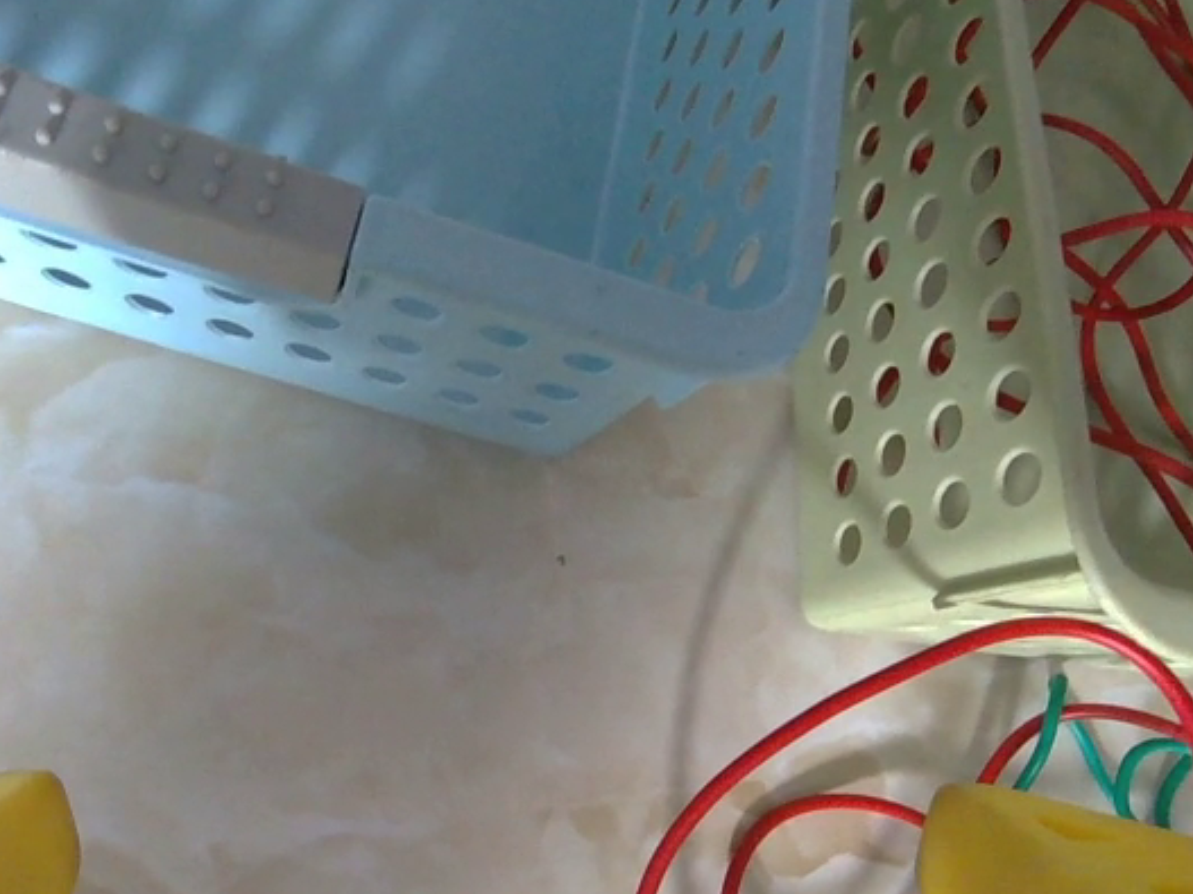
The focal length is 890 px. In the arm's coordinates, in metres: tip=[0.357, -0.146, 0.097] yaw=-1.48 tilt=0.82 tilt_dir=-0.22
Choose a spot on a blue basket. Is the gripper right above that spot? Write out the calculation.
Blue basket: at (582, 141)
Going straight down, the gripper lands at: (359, 808)
Offset right in the picture ≈ 0.047 m
Offset up in the picture ≈ 0.158 m
Picture right, in the arm's axes = (cos(yaw), sin(yaw)) = (cos(-1.48), sin(-1.48)) = (0.091, -0.996)
Picture up, in the arm's axes = (-sin(yaw), cos(yaw)) = (0.996, 0.091)
Move = offset right · picture right + offset up · picture up = 0.047 · (0.091, -0.996) + 0.158 · (0.996, 0.091) = (0.162, -0.032) m
Goal = tip + move = (0.357, -0.146) + (0.162, -0.032) = (0.519, -0.178) m
Distance to move = √(0.162² + (-0.032)²) = 0.165 m
Lined up (within 0.02 m)? 0.165 ≥ 0.02, so no
